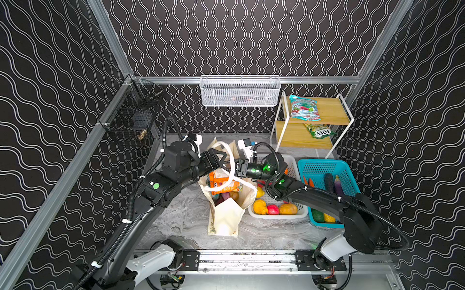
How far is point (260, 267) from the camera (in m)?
0.747
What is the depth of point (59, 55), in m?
0.561
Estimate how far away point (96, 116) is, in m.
0.721
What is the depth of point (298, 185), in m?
0.586
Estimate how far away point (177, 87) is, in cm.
101.6
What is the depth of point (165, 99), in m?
1.068
